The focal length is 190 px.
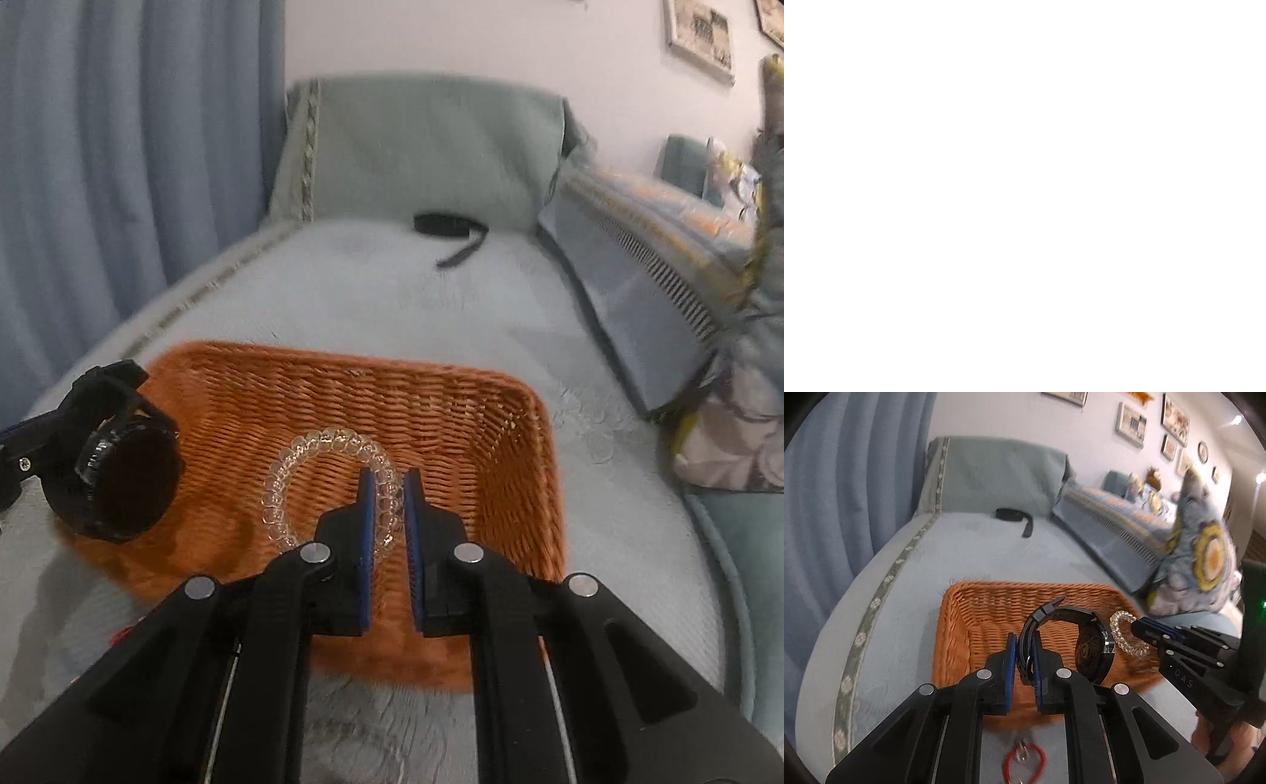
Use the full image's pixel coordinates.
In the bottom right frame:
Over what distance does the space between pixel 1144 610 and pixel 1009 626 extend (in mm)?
371

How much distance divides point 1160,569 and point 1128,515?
10.83 inches

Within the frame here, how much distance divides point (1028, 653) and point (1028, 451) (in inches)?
42.25

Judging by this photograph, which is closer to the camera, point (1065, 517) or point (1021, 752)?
point (1021, 752)

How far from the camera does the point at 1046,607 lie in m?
0.133

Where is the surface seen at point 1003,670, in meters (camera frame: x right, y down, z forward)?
(-0.010, 0.039, 0.082)

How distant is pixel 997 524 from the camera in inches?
29.50

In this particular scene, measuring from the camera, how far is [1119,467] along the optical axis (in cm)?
108.3

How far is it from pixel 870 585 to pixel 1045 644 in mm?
391

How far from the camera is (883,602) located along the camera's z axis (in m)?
0.276

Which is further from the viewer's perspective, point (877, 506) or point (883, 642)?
point (877, 506)

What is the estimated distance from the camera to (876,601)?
272 millimetres

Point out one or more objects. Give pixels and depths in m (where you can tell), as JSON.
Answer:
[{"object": "black strap", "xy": [1015, 516], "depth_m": 0.873}, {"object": "blue curtain", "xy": [843, 482]}, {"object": "orange wicker basket", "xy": [976, 615], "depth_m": 0.270}, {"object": "red cord bracelet", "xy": [1025, 764]}, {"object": "black watch", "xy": [1088, 649], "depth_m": 0.129}, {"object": "green pillow", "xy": [995, 473], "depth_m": 0.843}]

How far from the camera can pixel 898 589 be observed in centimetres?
31.3

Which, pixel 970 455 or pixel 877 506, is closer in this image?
pixel 877 506

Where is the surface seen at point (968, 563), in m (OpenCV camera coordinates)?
(-0.135, -0.057, 0.432)

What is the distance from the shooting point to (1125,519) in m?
0.545

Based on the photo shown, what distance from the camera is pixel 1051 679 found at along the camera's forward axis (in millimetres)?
76
